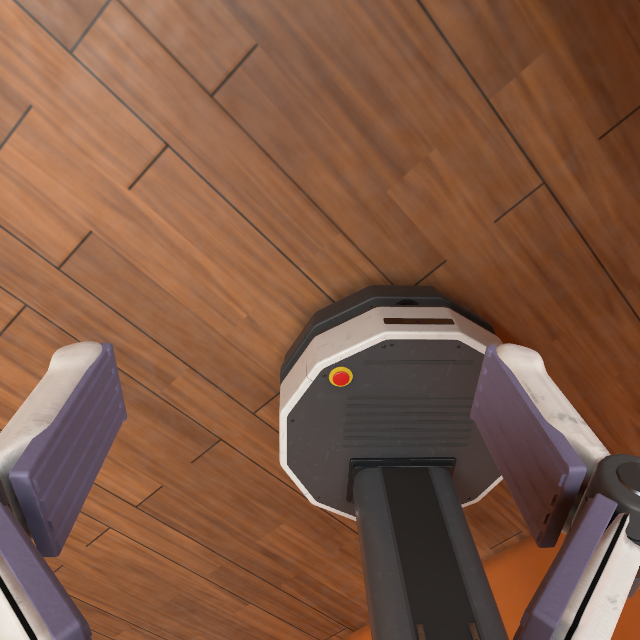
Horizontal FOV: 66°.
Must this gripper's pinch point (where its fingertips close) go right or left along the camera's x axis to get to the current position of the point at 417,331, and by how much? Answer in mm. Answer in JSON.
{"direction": "right", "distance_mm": 191}

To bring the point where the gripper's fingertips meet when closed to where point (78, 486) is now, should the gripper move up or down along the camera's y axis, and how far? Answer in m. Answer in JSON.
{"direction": "down", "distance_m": 0.020}

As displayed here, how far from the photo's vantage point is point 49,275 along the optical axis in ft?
3.692

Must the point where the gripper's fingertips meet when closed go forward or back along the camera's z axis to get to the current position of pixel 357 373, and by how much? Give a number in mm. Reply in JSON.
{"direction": "forward", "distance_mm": 851}

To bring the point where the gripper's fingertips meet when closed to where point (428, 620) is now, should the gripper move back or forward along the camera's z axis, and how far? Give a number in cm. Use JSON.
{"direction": "forward", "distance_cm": 67.2}

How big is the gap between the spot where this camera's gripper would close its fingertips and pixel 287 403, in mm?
901

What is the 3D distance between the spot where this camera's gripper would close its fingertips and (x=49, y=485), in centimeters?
6.4

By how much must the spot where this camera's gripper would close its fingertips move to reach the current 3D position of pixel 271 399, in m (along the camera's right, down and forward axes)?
(-0.125, 0.197, 1.196)

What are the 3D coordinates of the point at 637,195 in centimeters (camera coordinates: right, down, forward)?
(69.8, -27.4, 109.2)

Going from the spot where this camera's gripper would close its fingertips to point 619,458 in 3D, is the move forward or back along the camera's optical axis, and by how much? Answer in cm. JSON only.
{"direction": "back", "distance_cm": 4.0}

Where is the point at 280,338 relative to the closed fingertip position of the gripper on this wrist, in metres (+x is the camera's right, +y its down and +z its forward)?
(-0.094, 0.030, 1.101)

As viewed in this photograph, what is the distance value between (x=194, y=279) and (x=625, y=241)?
99.8cm

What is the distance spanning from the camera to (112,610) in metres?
1.777

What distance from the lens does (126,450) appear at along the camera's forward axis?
1.399 metres

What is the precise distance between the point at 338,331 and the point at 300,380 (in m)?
0.127

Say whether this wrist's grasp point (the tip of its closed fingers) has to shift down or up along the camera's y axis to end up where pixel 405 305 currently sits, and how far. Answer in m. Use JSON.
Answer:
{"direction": "up", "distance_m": 0.047}

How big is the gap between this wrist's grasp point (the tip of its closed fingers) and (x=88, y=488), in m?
0.057

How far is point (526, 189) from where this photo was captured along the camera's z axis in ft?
3.525

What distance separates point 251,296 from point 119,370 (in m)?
0.403

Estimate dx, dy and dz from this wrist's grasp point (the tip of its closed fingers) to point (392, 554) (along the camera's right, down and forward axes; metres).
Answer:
(0.137, 0.413, 0.774)
